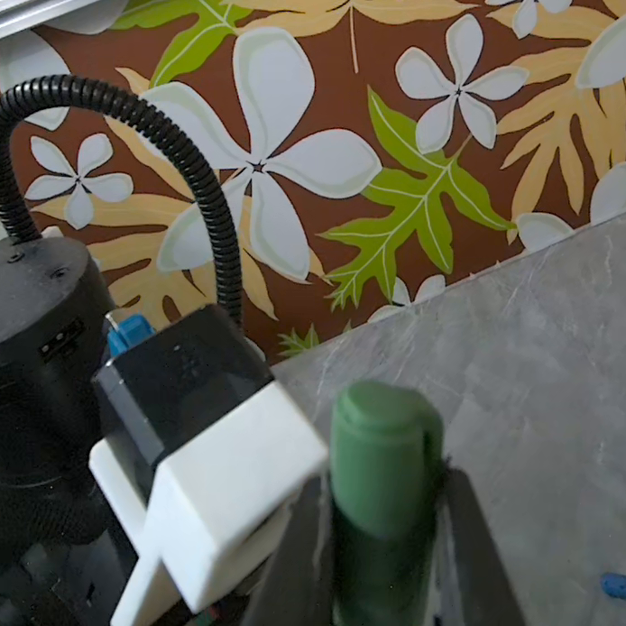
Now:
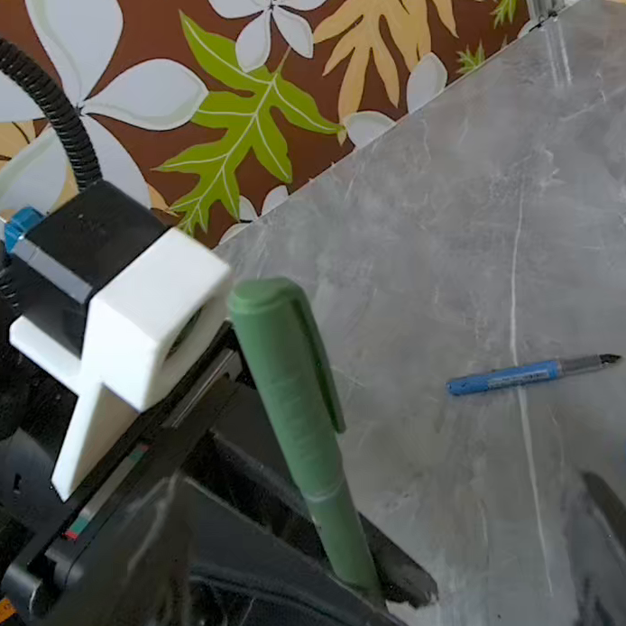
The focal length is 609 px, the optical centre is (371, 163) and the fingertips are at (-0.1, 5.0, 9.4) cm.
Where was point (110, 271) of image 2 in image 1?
[189, 430]
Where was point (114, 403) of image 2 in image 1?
[168, 585]
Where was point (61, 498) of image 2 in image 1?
out of view
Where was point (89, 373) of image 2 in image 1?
[150, 540]
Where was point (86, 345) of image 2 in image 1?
[150, 508]
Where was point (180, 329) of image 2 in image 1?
[250, 530]
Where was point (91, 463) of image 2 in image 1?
[147, 624]
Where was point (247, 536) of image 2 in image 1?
out of view
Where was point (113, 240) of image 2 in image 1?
[202, 387]
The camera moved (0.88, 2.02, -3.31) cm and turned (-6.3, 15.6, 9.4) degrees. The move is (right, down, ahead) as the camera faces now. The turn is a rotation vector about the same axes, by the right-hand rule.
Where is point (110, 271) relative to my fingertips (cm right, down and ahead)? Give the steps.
Same point in image 1: (189, 430)
Lens distortion: small
Corrected for the turn = (189, 430) rotated by (6.3, -15.6, -9.4) degrees = (49, 421)
Parallax in y = 421 - 271 = 150 px
Pixels from centre = 421 - 163 = 258 px
Depth = (focal length * move down - pixels from centre * move ahead) / parallax = (609 * 2.02 - 258 * (-3.31)) / 150 = (1230.18 - (-853.98)) / 150 = 2084.16 / 150 = 13.9 cm
Right of the camera: about -6.0 cm
Down from the camera: about 2.3 cm
From the fingertips = (right, down, depth) - fingertips = (-6.0, 2.3, 13.9) - (-0.1, 5.0, 9.4) = (-5.9, -2.7, 4.5) cm
Would closing now pinch that exact spot? no
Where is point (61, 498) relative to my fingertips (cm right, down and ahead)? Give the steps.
Same point in image 1: out of view, so can't triangulate
Estimated depth: about 18.8 cm
Right of the camera: about -9.6 cm
Down from the camera: about 9.7 cm
From the fingertips = (right, down, depth) - fingertips = (-9.6, 9.7, 18.8) - (-0.1, 5.0, 9.4) = (-9.5, 4.7, 9.4) cm
Would closing now pinch that exact spot? no
